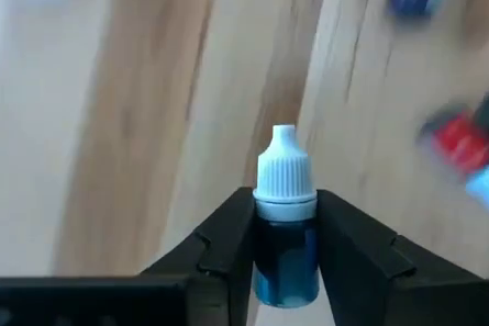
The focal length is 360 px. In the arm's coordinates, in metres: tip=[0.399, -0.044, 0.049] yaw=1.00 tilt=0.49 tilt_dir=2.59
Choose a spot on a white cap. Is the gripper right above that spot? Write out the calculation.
White cap: at (286, 173)
Going straight down, the gripper lands at: (290, 207)
Offset right in the picture ≈ -0.002 m
Offset up in the picture ≈ 0.009 m
Picture right, in the arm's axes = (cos(yaw), sin(yaw)) = (cos(1.00), sin(1.00)) = (0.540, 0.841)
Picture up, in the arm's axes = (-sin(yaw), cos(yaw)) = (-0.841, 0.540)
Move = offset right * picture right + offset up * picture up = -0.002 * (0.540, 0.841) + 0.009 * (-0.841, 0.540) = (-0.009, 0.003) m
Goal = tip + move = (0.399, -0.044) + (-0.009, 0.003) = (0.390, -0.041) m
Distance to move = sqrt((-0.009)^2 + 0.003^2) = 0.009 m
Lined up (within 0.02 m)? 0.009 < 0.02, so yes
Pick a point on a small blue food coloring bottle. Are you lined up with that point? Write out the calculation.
Small blue food coloring bottle: at (286, 258)
Going straight down, the gripper lands at: (290, 207)
Offset right in the picture ≈ -0.002 m
Offset up in the picture ≈ -0.012 m
Picture right, in the arm's axes = (cos(yaw), sin(yaw)) = (cos(1.00), sin(1.00)) = (0.540, 0.841)
Picture up, in the arm's axes = (-sin(yaw), cos(yaw)) = (-0.841, 0.540)
Move = offset right * picture right + offset up * picture up = -0.002 * (0.540, 0.841) + (-0.012) * (-0.841, 0.540) = (0.009, -0.008) m
Goal = tip + move = (0.399, -0.044) + (0.009, -0.008) = (0.408, -0.052) m
Distance to move = sqrt(0.009^2 + (-0.008)^2) = 0.012 m
Lined up (within 0.02 m)? 0.012 < 0.02, so yes
